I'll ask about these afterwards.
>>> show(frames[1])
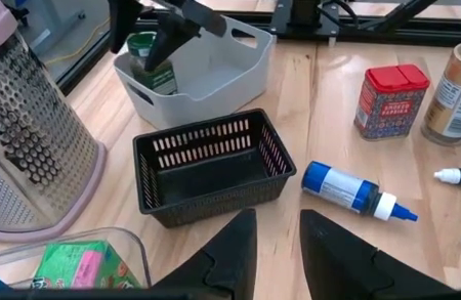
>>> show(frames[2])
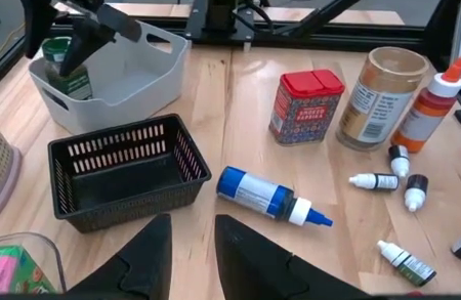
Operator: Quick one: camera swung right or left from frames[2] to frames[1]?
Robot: Left.
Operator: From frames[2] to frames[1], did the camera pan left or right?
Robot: Left.
